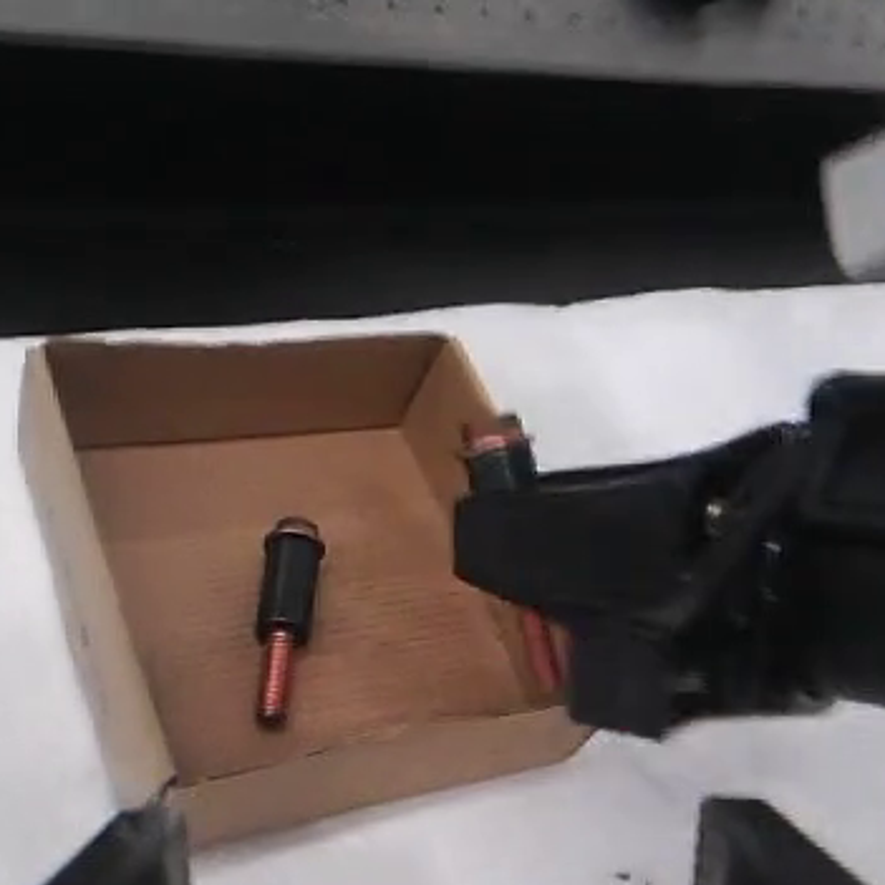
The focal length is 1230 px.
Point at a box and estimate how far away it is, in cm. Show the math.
Location: (162, 452)
Edge pixels: (238, 346), (357, 805)
Apparent size = √((357 - 238)² + (805 - 346)²) = 474 px
Actual size ≈ 16.2 cm
Distance = focal length × actual size / apparent size = 1230 × 16.2 / 474 = 42.0 cm
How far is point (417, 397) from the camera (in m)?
0.469
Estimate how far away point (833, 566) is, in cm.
27.2
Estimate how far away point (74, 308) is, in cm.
47.5
